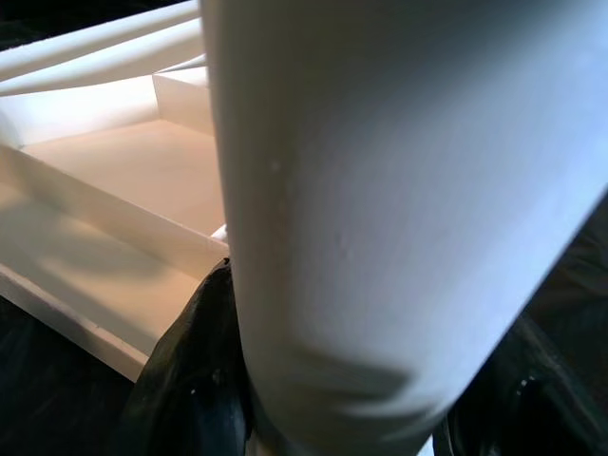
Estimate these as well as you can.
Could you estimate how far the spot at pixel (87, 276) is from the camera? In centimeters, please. 18.9
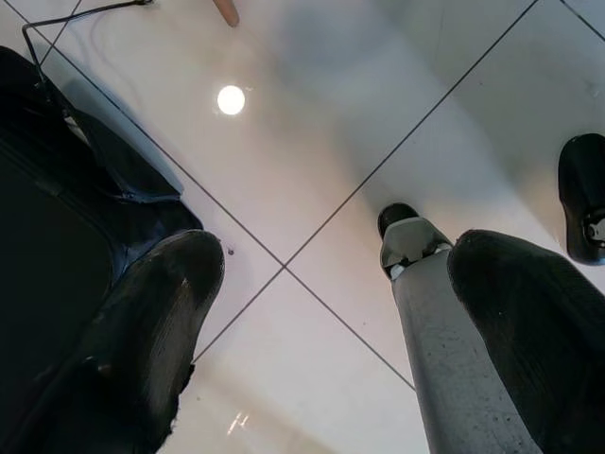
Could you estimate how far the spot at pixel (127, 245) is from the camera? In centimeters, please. 48.3
